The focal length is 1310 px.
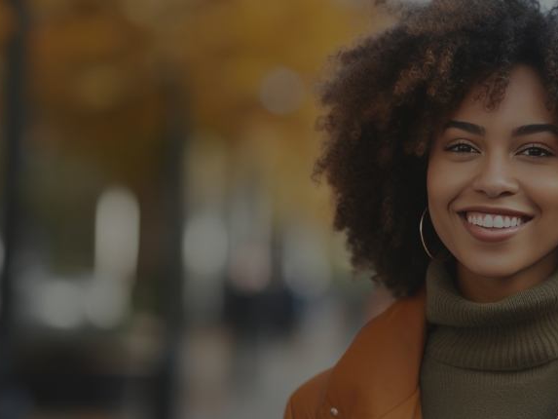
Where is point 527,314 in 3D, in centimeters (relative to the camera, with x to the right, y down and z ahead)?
(46, 19, 242)

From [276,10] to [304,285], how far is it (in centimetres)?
2160

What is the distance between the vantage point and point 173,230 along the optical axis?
1139 cm

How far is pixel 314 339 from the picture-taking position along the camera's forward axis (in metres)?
24.8

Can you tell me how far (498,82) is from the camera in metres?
2.41

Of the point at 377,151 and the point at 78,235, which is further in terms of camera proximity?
the point at 78,235

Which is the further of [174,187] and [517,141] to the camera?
[174,187]

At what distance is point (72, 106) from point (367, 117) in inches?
386

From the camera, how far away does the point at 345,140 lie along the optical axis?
9.24 feet

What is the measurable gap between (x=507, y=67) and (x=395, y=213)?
19.7 inches

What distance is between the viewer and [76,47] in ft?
36.5

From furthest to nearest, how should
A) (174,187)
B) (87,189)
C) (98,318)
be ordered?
(87,189) → (98,318) → (174,187)

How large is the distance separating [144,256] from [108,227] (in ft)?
60.6

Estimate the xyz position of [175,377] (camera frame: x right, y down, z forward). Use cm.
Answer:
(-83, 135, 1057)

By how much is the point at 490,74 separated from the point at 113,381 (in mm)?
9827

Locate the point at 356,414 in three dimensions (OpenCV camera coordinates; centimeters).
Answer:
(15, 40, 256)

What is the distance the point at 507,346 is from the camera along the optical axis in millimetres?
2458

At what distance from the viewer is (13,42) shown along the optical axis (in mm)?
7439

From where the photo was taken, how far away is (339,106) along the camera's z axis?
2811 millimetres

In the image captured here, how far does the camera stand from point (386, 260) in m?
2.85

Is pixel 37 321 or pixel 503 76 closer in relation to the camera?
pixel 503 76

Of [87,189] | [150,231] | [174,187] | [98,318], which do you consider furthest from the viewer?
[87,189]

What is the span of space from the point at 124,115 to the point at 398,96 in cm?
1005
